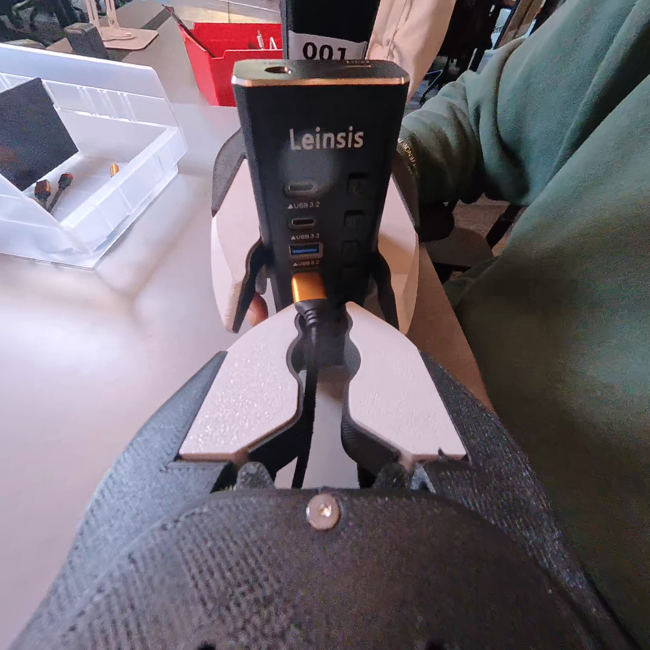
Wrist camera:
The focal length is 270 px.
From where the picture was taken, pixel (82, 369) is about 21 centimetres away.
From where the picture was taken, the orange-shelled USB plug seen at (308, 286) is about 12 centimetres away.
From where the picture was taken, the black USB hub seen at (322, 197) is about 10 centimetres away.
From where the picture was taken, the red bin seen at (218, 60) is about 47 centimetres away.
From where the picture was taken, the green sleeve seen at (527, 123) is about 26 centimetres away.
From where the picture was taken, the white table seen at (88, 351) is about 21 centimetres away.
